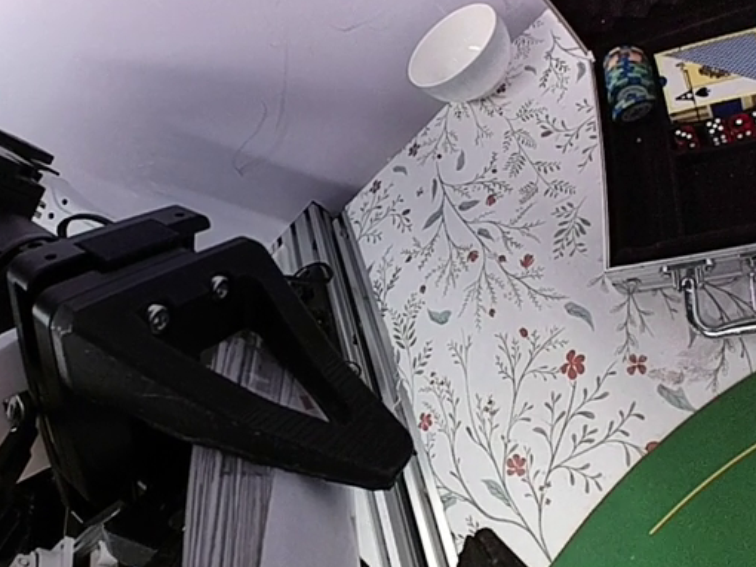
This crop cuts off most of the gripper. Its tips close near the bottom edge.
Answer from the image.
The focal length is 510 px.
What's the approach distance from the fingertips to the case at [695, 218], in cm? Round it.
19 cm
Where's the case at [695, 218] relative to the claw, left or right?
Right
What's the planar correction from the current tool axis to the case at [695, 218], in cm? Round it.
24 cm to the right and 2 cm up
